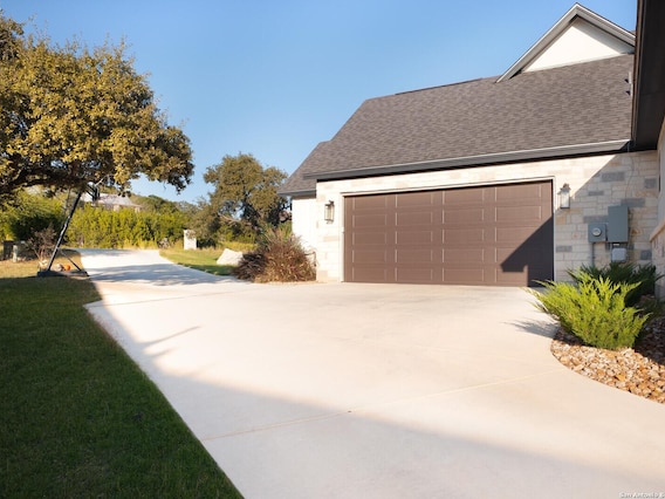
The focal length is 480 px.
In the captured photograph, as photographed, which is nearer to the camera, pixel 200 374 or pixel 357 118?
pixel 200 374

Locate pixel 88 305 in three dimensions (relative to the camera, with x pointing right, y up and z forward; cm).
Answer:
(-432, -98, 870)

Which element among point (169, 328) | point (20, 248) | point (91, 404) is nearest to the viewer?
point (91, 404)

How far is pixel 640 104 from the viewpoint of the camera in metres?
7.33

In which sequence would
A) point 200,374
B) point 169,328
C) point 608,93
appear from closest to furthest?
point 200,374 → point 169,328 → point 608,93

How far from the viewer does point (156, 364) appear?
16.2 feet

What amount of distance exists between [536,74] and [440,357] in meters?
12.1

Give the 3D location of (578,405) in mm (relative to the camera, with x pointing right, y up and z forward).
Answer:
(1810, -1147, 3499)

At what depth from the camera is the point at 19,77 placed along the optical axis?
28.1 feet

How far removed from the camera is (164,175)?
10612 mm

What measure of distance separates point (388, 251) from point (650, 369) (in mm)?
9372

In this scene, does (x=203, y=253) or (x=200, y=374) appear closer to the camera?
(x=200, y=374)

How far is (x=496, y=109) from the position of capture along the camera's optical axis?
13.4 m

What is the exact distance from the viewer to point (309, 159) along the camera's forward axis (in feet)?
52.5

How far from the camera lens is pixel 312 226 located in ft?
57.0

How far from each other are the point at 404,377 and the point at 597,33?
43.4 feet

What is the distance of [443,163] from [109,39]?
7936 mm

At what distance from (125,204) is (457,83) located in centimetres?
5154

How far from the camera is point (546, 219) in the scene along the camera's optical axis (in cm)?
1130

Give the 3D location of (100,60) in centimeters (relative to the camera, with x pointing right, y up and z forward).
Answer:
(-456, 372, 965)

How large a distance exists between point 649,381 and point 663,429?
1.14m

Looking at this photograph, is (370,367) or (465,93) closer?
(370,367)

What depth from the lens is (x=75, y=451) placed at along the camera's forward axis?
115 inches
